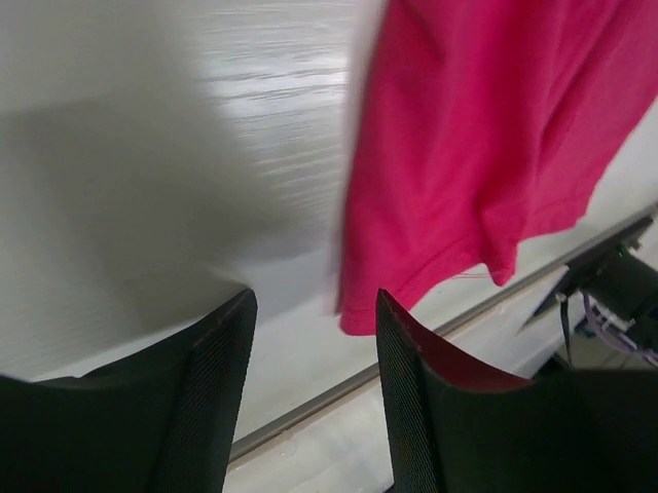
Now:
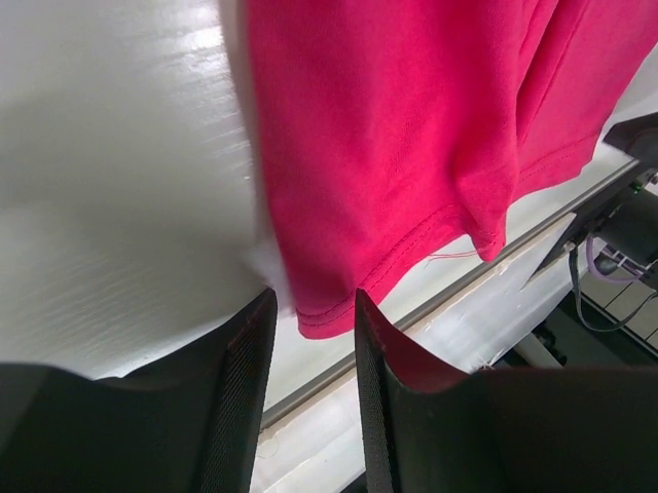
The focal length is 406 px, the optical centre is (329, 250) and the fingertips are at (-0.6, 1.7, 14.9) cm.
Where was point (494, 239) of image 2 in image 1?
[507, 265]
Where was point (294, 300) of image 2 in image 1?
[342, 295]
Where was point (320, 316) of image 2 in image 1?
[366, 311]
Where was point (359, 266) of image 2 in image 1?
[398, 274]
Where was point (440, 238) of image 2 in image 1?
[460, 263]
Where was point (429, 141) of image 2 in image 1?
[465, 177]
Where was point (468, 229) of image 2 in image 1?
[485, 257]
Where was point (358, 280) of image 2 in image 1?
[394, 287]
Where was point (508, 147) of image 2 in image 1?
[529, 185]
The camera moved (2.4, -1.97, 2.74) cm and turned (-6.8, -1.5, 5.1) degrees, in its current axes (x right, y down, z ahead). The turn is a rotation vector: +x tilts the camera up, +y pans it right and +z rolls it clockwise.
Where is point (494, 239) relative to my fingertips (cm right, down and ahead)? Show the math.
Match in image 1: (507, 265)
Lens distortion: small
With the camera's turn undone = (507, 265) rotated by (6.8, 1.5, -5.1) degrees = (519, 200)
Disparity in y = 200 - 239 = -39 px
Pixels from centre = 200 - 250 = -50 px
Depth = (focal length · move down - pixels from centre · move ahead) / disparity = (406 · (-1.97) - (-50) · 2.74) / (-39) = (-799.82 - (-137)) / (-39) = -662.82 / (-39) = 17.0 cm
Right of the camera = (x - centre x) · depth / focal length = (494 - 329) · 17.0 / 406 = 6.9 cm
Down from the camera = (y - centre y) · depth / focal length = (239 - 250) · 17.0 / 406 = -0.5 cm
Offset = (right, down, depth) - fingertips = (6.9, -0.5, 17.0) - (-0.6, 1.7, 14.9) = (7.5, -2.2, 2.1) cm
Between the fingers? no
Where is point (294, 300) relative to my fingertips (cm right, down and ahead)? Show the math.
Match in image 1: (342, 295)
Lens distortion: small
With the camera's turn undone = (342, 295) rotated by (6.8, 1.5, -5.1) degrees = (354, 245)
Disparity in x = 354 - 294 = 60 px
Pixels from centre = 354 - 329 = 25 px
Depth = (focal length · move right - pixels from centre · move ahead) / disparity = (406 · 2.4 - 25 · 2.74) / 60 = (974.4 - 68.5) / 60 = 905.9 / 60 = 15.1 cm
Right of the camera = (x - centre x) · depth / focal length = (294 - 329) · 15.1 / 406 = -1.3 cm
Down from the camera = (y - centre y) · depth / focal length = (300 - 250) · 15.1 / 406 = 1.9 cm
Offset = (right, down, depth) - fingertips = (-1.3, 1.9, 15.1) - (-0.6, 1.7, 14.9) = (-0.7, 0.2, 0.2) cm
Between the fingers? yes
